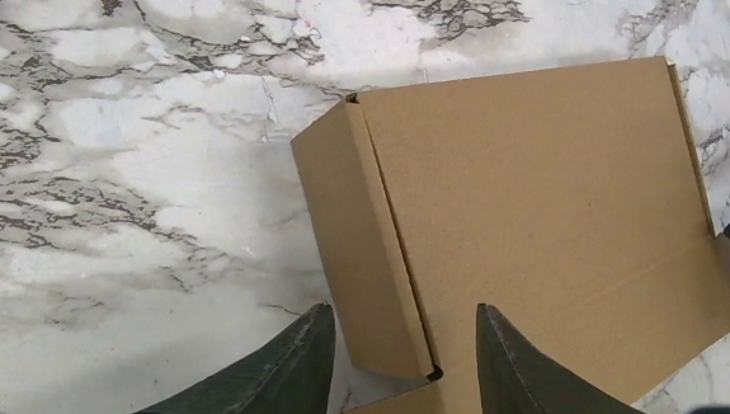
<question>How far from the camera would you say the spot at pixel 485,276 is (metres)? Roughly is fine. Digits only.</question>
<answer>0.18</answer>
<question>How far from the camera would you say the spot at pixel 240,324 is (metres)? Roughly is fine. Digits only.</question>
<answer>0.20</answer>
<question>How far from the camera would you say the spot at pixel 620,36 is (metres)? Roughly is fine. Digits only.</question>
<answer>0.32</answer>
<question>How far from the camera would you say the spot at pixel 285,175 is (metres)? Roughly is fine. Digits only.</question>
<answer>0.21</answer>
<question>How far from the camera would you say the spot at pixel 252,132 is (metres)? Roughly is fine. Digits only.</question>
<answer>0.21</answer>
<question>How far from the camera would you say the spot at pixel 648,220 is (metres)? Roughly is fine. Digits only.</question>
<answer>0.23</answer>
